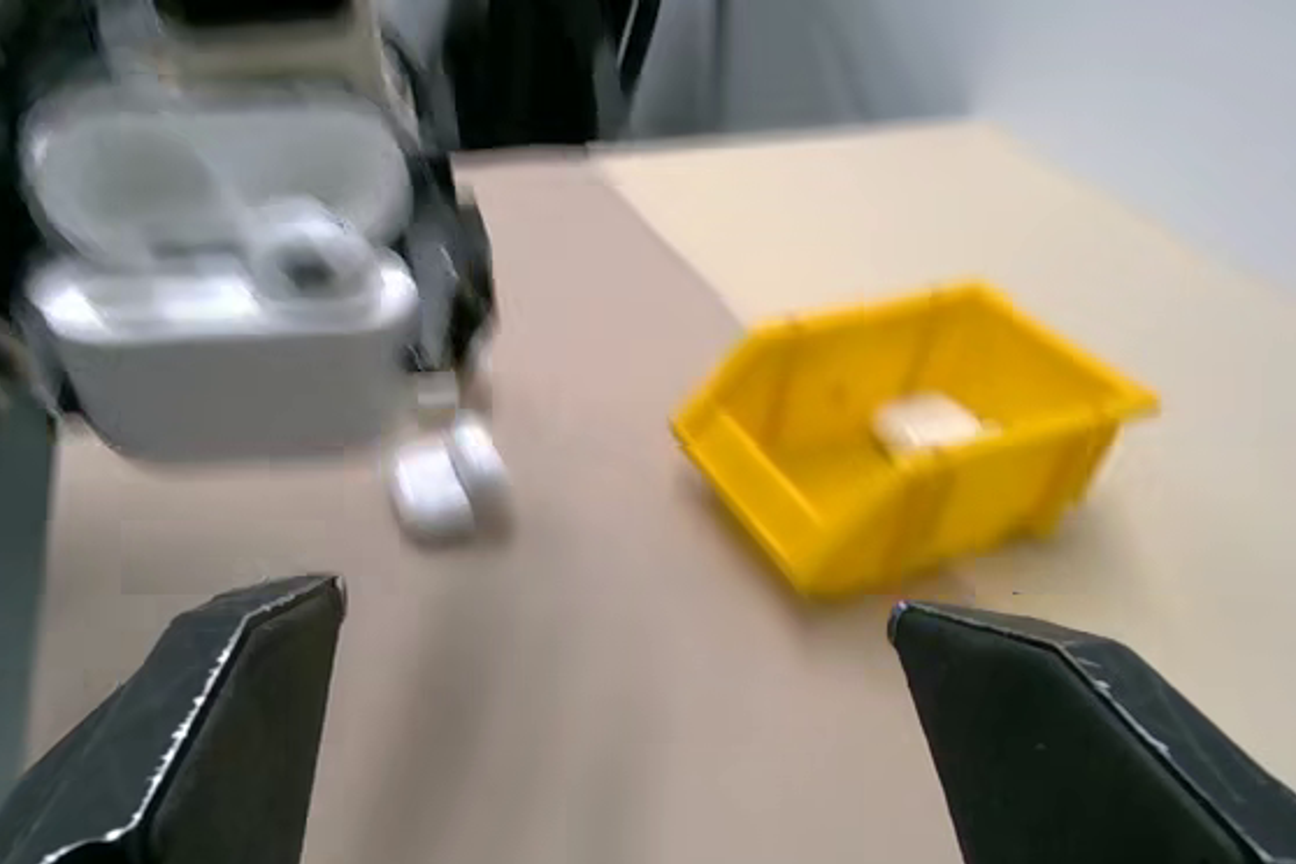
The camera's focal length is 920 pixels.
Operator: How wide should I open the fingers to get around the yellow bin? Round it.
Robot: Maybe 0.12 meters.
